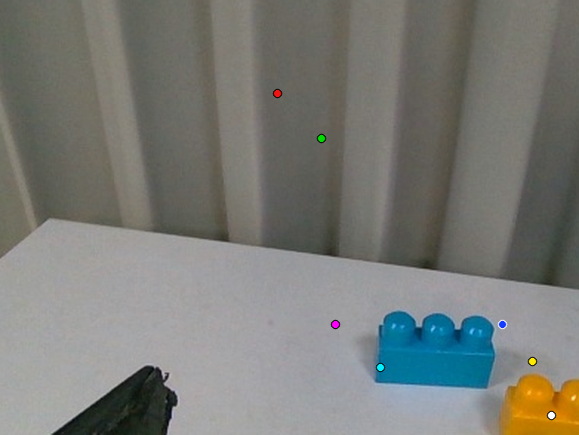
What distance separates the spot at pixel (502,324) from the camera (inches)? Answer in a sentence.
Seen from the camera, the spot at pixel (502,324) lies at a depth of 23 inches.
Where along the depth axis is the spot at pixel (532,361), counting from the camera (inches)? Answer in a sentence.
In this image, the depth of the spot at pixel (532,361) is roughly 20 inches.
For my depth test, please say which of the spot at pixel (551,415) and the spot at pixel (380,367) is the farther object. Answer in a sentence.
Of the spot at pixel (551,415) and the spot at pixel (380,367), the one with the larger depth is the spot at pixel (380,367).
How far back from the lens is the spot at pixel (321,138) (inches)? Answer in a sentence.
The spot at pixel (321,138) has a depth from the camera of 28 inches.
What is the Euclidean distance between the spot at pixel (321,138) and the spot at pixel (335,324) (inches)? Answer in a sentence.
The actual distance between the spot at pixel (321,138) and the spot at pixel (335,324) is close to 9 inches.
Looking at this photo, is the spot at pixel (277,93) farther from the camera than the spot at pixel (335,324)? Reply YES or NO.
YES
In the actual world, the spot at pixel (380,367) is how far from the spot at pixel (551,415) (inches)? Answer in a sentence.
The spot at pixel (551,415) lies at a distance from the spot at pixel (380,367) of about 6 inches.
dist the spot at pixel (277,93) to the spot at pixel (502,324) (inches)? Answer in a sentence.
The spot at pixel (277,93) and the spot at pixel (502,324) sit about 14 inches from each other.
